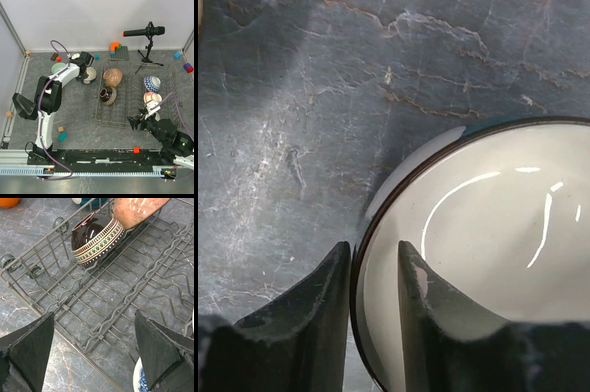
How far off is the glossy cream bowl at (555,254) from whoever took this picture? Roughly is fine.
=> 153 mm.
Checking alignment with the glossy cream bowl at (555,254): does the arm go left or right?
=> Right.
